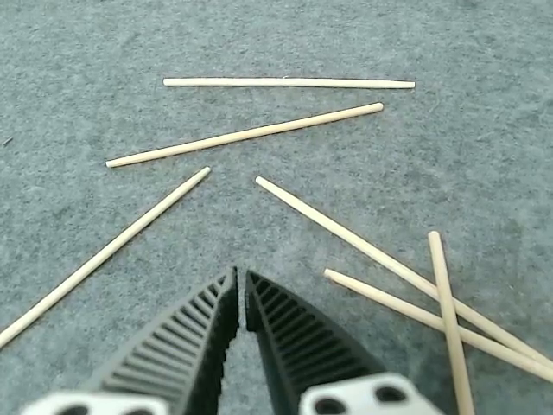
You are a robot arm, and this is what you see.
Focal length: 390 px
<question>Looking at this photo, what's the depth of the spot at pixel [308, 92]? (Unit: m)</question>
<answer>I'd say 0.218m.</answer>
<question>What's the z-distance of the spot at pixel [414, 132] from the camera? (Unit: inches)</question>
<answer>Somewhere near 8.0in.</answer>
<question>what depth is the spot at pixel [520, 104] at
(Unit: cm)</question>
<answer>Somewhere near 21.2cm.</answer>
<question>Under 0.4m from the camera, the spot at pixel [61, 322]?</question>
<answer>yes</answer>
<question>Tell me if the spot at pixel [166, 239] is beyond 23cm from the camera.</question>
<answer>no</answer>
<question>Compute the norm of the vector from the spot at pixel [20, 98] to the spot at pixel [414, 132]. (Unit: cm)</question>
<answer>The distance is about 21.9cm.</answer>
